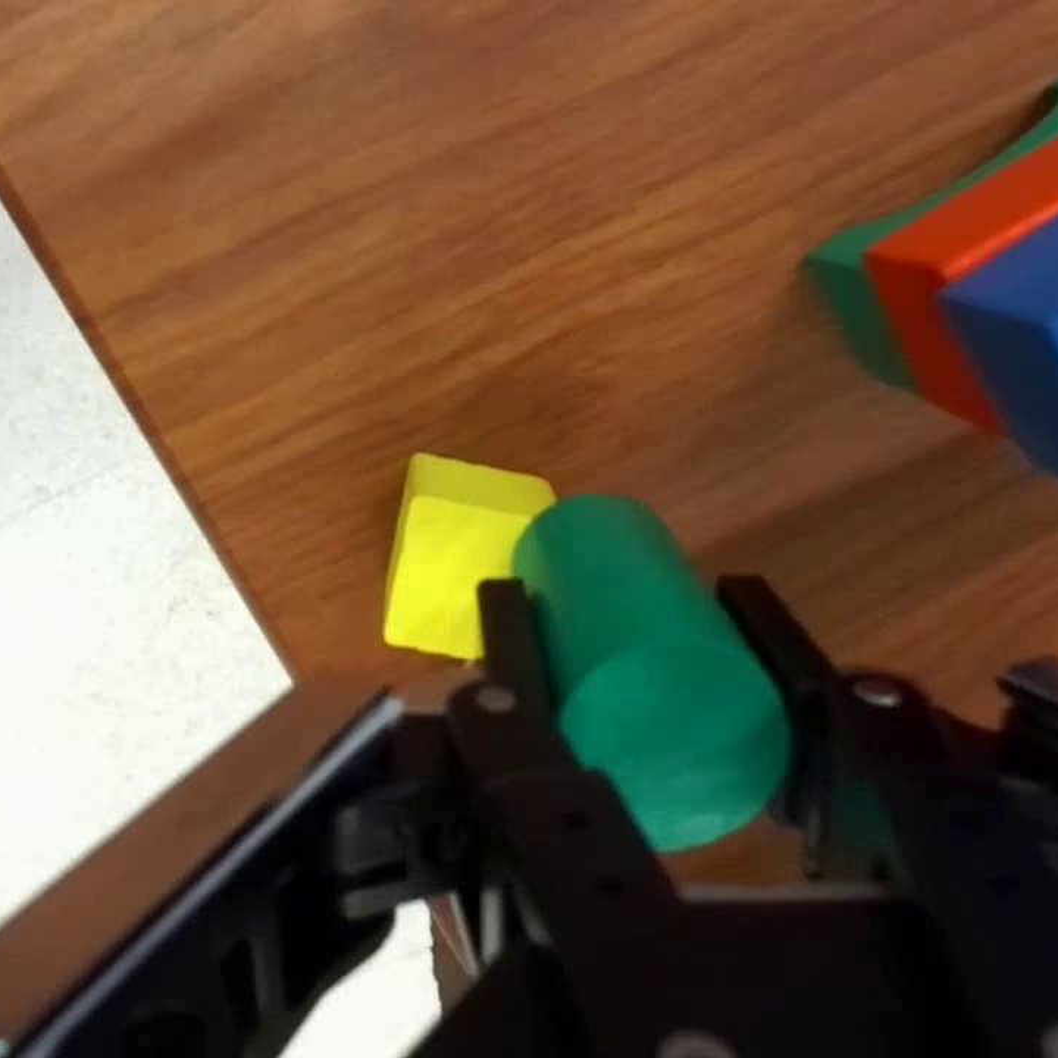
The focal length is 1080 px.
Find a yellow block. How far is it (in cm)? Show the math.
Location: (472, 504)
Opposite edges: (447, 655), (485, 468)
Apparent size = √((485 - 447)² + (655 - 468)²) = 191 px
Real size ≈ 3.5 cm
Distance from the camera = focal length · real size / apparent size = 1080 · 3.5 / 191 = 19.8 cm
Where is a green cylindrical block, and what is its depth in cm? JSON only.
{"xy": [673, 722], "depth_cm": 13.3}
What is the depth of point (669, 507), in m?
0.212
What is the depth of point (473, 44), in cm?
18.6
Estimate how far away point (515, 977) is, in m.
0.087
